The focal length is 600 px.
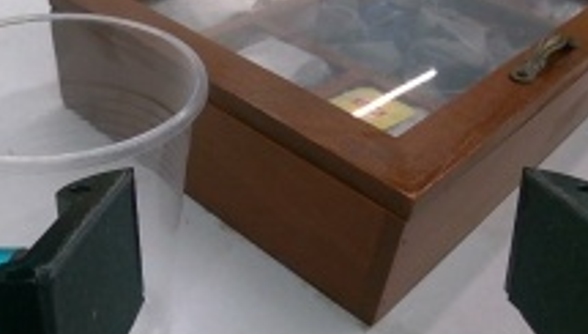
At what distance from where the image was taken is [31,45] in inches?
6.38

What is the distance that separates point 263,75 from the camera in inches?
8.71

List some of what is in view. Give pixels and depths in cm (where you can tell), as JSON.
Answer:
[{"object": "brass latch", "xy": [542, 56], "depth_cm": 25.7}, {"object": "clear plastic cup", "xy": [42, 132]}]

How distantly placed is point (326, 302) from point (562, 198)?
0.438 feet

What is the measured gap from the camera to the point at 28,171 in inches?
4.56

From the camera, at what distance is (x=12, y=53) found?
0.521ft

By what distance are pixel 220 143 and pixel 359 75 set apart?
2.69 inches

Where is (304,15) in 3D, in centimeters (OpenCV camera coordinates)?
(0.5, -7.4, 29.4)

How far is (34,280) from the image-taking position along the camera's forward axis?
0.230 ft

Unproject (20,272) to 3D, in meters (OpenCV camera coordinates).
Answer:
(-0.034, 0.013, 0.072)

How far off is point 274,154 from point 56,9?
13.8 centimetres

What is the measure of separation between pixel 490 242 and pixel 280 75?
11.3 centimetres

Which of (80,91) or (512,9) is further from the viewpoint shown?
(512,9)

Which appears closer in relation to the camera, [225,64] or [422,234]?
[422,234]

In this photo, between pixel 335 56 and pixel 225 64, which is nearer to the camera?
pixel 225 64

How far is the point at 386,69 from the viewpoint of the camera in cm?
25.7

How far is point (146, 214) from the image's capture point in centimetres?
14.1

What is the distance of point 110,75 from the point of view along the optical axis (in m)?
0.172
